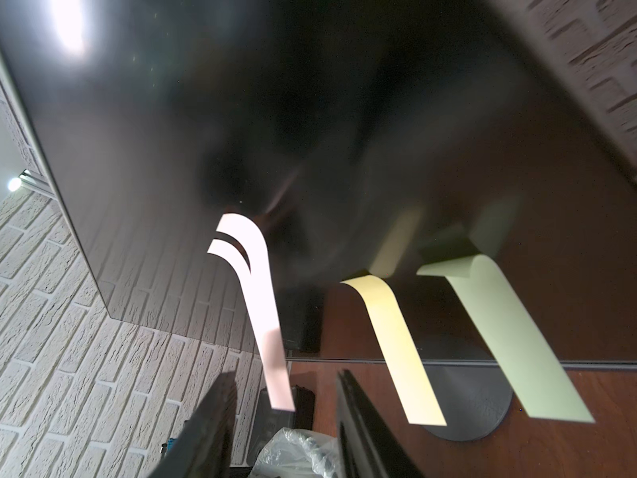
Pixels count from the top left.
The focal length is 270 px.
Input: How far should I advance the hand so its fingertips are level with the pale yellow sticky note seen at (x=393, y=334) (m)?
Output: 0.037 m
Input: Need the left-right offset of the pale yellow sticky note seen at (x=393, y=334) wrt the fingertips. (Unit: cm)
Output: Right by 5.3 cm
